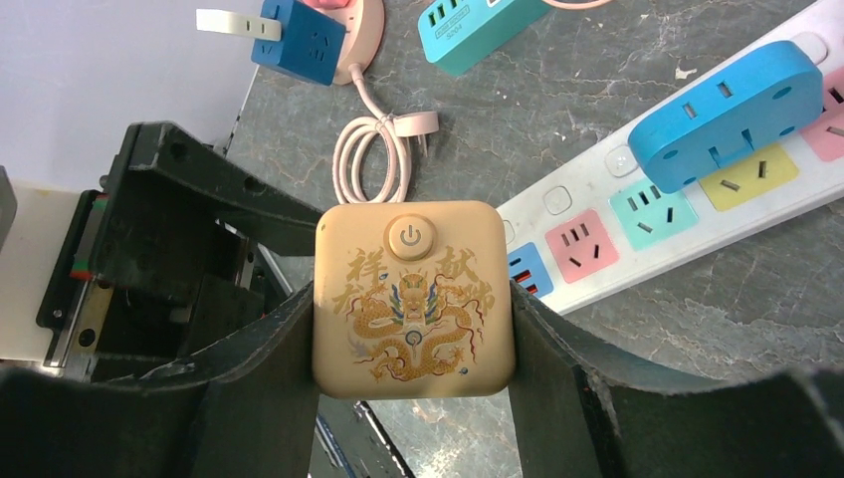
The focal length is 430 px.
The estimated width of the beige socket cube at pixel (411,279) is 5 centimetres.
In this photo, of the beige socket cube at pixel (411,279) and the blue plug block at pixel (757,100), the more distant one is the blue plug block.
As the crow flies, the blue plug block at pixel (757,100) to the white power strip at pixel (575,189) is 10 centimetres.
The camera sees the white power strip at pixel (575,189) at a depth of 25 centimetres.
